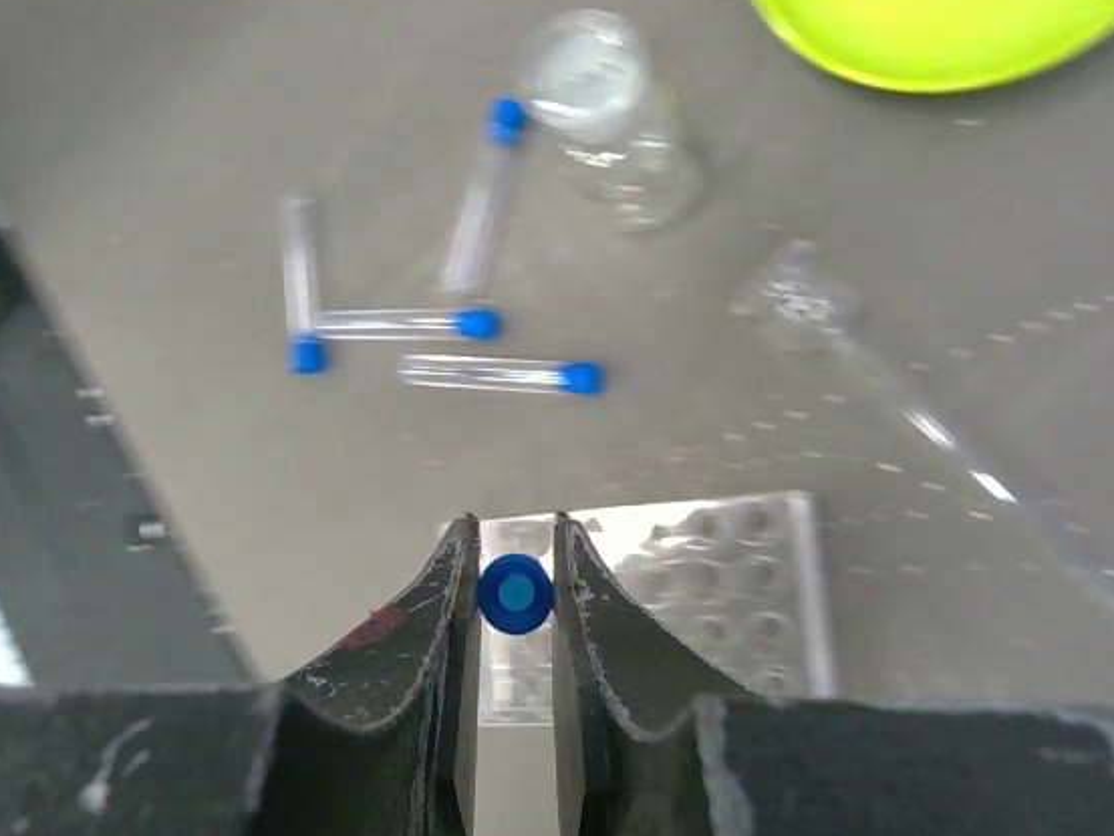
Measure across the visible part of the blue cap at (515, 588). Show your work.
Real span: about 1.4 cm
Opposite edges: (515, 554), (515, 633)
Span in the image = 633 - 554 = 79 px
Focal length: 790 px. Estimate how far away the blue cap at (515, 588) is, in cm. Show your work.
Distance from the camera = focal length * real span / span in the image = 790 * 1.4 / 79 = 14.0 cm
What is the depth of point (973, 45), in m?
0.280
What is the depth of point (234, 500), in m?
0.376
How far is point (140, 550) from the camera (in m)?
0.390
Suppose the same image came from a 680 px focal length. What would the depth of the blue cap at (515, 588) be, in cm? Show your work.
Distance from the camera = focal length * real span / span in the image = 680 * 1.4 / 79 = 12.1 cm
